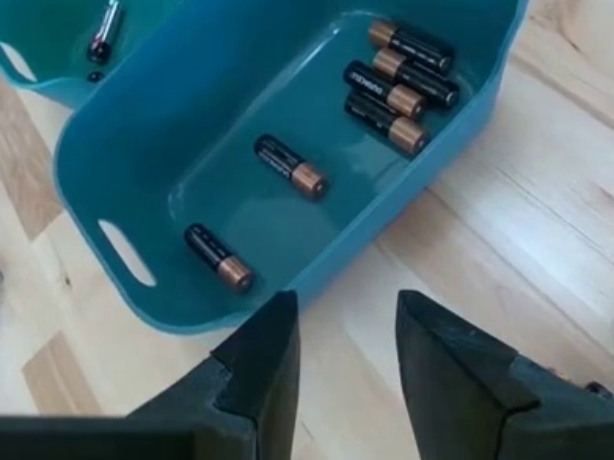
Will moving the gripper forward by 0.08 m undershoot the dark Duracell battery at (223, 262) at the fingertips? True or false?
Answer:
true
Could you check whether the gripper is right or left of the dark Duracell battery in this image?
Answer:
right
